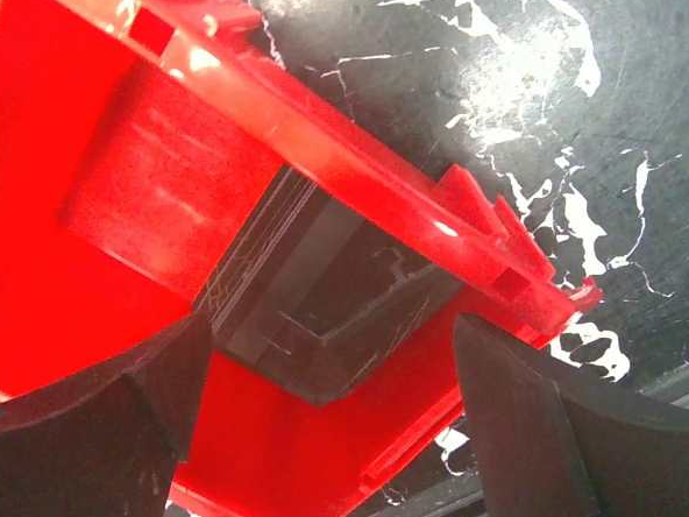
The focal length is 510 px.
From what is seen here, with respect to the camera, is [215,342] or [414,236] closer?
[414,236]

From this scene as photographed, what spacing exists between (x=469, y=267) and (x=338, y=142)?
0.041 metres

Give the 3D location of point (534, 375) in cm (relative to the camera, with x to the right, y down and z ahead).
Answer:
(3.5, 2.1, 9.2)

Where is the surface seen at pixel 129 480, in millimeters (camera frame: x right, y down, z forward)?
(-39, 40, 90)

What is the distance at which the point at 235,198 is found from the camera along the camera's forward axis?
0.618 ft

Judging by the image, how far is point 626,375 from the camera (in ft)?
0.722

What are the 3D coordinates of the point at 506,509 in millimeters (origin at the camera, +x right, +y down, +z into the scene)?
(34, 52, 104)

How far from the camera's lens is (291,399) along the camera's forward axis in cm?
20.7

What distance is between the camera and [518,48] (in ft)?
0.530

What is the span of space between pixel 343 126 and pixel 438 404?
3.88 inches

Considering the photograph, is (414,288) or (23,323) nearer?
(23,323)

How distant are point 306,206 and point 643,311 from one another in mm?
143

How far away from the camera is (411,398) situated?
18.4 cm

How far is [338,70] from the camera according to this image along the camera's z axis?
16.7cm

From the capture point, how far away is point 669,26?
0.157 m

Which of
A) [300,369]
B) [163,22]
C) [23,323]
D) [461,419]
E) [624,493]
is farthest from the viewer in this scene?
[461,419]

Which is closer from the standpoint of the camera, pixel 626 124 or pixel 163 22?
pixel 163 22

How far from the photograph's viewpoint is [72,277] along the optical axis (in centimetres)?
18.1

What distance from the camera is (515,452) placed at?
3.90 inches

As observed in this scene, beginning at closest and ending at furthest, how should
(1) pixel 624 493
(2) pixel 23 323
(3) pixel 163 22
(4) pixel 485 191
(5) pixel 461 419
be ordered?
(1) pixel 624 493, (3) pixel 163 22, (2) pixel 23 323, (4) pixel 485 191, (5) pixel 461 419

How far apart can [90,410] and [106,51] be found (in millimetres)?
114

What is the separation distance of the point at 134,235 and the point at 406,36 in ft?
0.410
